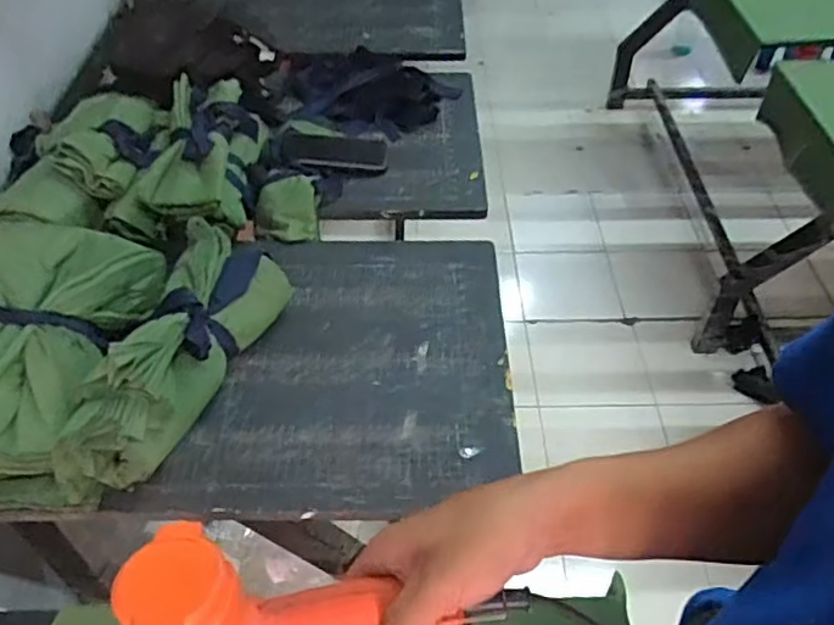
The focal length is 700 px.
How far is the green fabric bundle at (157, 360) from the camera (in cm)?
72.6
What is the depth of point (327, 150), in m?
1.042
